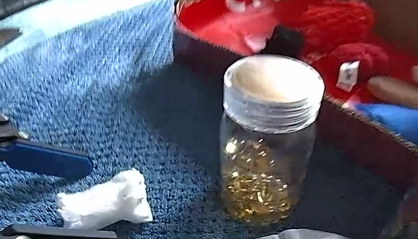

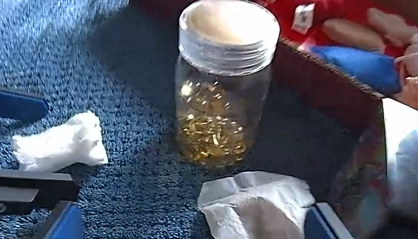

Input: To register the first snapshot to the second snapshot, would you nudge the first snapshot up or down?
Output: up
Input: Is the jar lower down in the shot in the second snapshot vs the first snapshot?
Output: no
